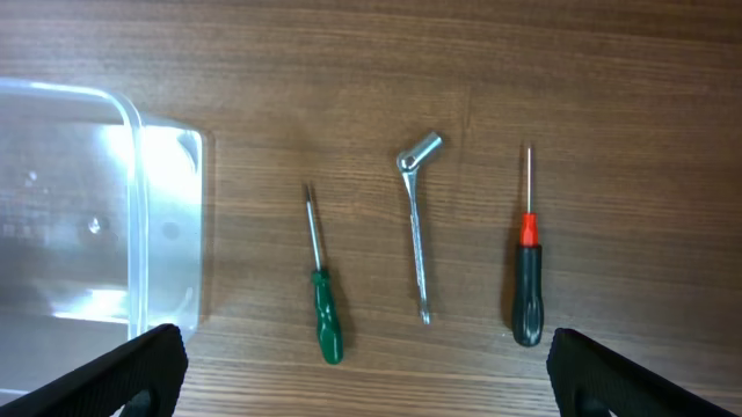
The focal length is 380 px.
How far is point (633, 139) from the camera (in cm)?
27.0
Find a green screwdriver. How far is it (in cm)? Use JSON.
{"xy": [328, 324], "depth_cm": 28.1}
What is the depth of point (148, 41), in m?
0.273
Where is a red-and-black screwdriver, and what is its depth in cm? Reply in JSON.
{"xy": [529, 302], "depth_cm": 27.1}
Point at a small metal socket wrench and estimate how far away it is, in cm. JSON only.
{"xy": [410, 160], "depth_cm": 27.3}
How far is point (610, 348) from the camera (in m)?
0.289
